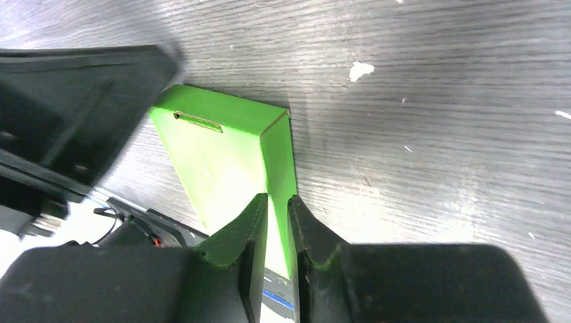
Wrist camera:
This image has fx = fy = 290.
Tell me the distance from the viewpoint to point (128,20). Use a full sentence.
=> From the viewpoint of this photo, point (128,20) is 16.9 cm away.
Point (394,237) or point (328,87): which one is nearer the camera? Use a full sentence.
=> Looking at point (394,237) and point (328,87), what sits nearer the lens is point (328,87).
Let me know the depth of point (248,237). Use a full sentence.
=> The z-distance from the camera to point (248,237) is 9.1 cm.
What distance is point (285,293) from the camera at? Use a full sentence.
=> Seen from the camera, point (285,293) lies at a depth of 30.6 cm.
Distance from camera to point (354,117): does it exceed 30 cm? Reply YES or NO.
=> NO
